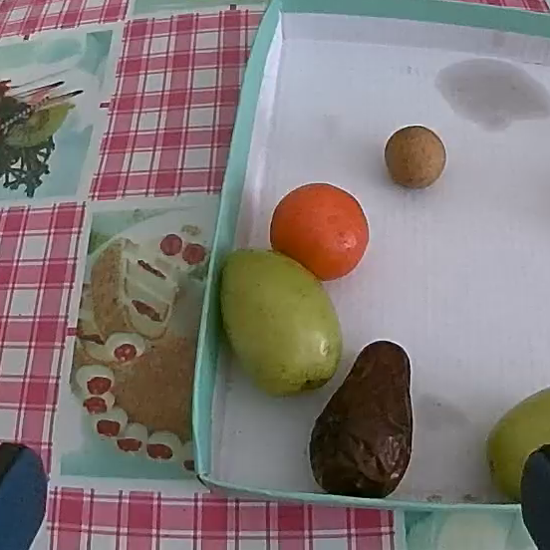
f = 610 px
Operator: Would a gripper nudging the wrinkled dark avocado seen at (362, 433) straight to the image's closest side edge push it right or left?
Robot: right
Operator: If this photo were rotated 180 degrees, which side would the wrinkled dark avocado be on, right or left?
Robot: left
